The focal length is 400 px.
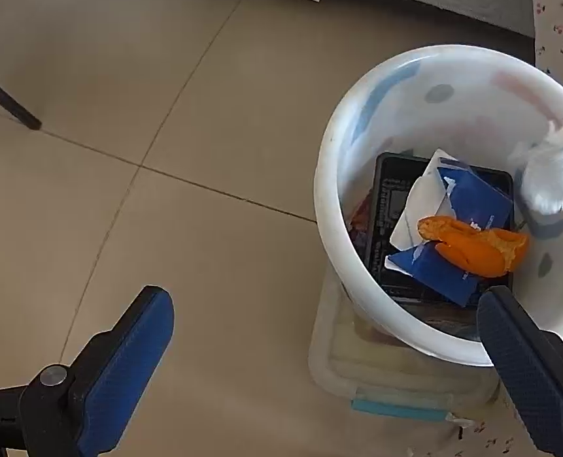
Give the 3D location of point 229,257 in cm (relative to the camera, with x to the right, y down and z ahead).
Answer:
(-6.4, 3.6, 49.3)

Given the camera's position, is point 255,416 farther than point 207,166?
No

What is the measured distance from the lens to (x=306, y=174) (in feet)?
1.686

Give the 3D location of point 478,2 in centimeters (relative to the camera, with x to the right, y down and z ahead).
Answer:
(26.6, -30.8, 43.8)

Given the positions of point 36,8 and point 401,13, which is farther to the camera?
point 36,8

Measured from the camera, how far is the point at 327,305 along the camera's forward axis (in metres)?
0.342

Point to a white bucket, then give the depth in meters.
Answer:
(334, 158), 0.186 meters

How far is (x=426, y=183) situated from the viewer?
26.2 centimetres

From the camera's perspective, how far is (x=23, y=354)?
1.583ft

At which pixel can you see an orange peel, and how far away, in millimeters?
[478, 246], 234 millimeters

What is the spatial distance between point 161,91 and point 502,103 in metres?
0.511

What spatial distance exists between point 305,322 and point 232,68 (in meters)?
0.390

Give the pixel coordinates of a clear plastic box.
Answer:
[393,373]

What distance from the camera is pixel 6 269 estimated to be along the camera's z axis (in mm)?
526

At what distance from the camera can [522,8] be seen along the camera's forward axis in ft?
1.345

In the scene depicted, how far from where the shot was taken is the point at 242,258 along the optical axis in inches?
19.30

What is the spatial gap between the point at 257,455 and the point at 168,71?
568 mm

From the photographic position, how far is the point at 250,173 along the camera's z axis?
523 millimetres

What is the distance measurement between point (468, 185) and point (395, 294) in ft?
0.296

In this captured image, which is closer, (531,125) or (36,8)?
(531,125)
